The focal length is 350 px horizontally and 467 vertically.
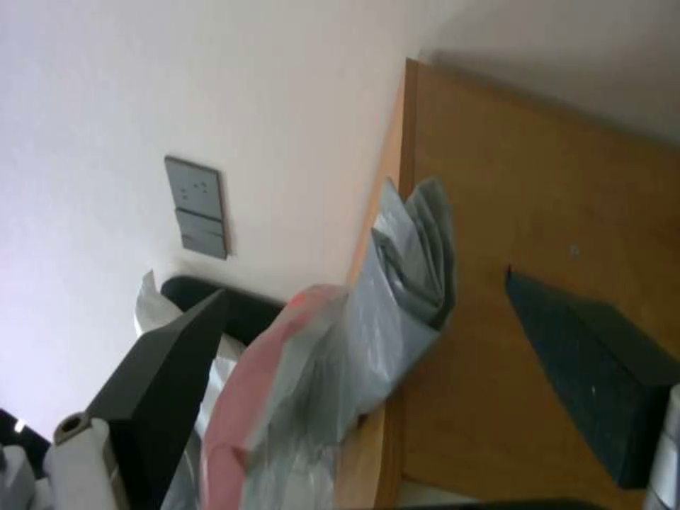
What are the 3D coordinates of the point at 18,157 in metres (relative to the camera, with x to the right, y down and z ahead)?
(-0.567, -0.131, 0.601)

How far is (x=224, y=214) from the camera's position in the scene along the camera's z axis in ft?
1.966

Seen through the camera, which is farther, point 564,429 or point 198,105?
point 198,105

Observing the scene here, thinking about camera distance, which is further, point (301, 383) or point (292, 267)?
point (292, 267)

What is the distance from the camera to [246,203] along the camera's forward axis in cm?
57.2

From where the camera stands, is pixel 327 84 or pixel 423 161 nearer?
pixel 423 161

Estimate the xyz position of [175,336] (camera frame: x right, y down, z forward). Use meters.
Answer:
(-0.044, 0.016, 0.091)

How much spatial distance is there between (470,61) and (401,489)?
334 mm

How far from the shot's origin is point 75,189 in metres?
0.626

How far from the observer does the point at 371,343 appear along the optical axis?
0.178 metres

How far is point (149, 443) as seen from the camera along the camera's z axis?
7.5 cm

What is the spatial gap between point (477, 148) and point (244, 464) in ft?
0.922

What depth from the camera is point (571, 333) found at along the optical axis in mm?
91

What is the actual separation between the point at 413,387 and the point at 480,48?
0.294m

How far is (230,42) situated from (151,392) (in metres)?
0.404

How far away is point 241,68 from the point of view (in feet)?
1.398

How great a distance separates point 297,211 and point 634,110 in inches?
17.41

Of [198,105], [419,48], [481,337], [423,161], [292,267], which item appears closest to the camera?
[481,337]

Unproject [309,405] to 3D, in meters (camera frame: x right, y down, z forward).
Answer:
(-0.018, 0.069, 0.211)

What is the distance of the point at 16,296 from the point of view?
94.6 centimetres

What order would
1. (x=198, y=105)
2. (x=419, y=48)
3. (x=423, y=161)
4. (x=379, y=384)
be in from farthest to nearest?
(x=198, y=105), (x=419, y=48), (x=423, y=161), (x=379, y=384)

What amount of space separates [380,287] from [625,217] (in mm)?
303

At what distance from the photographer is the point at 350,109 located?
43.4 cm
